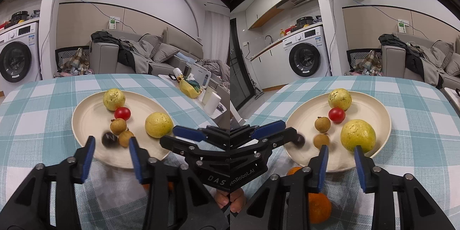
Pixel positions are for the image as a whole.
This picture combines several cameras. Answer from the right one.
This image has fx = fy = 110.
> Could you tell me the width of the tomato at pixel (337, 115), in inches? Digits only.
1.2
> So how far away from us is the plate at pixel (386, 117) in this picture, in inches? Digits only.
7.0
